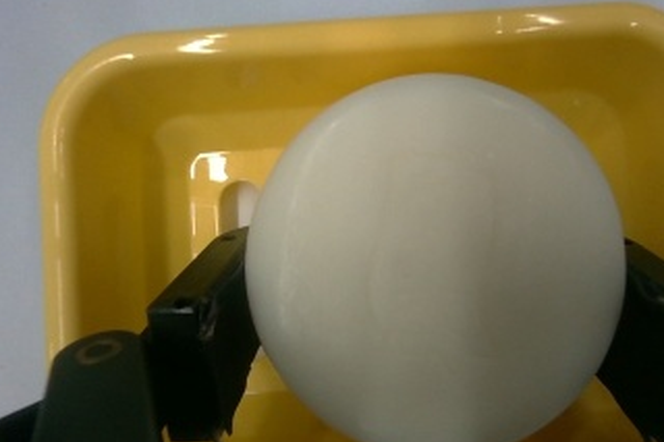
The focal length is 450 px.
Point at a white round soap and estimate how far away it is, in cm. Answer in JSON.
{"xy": [436, 254], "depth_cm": 6.1}
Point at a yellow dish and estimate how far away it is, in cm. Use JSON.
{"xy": [179, 111], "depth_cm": 9.8}
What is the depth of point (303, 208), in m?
0.063
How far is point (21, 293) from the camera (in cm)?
11.7
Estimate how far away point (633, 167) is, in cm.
9.7
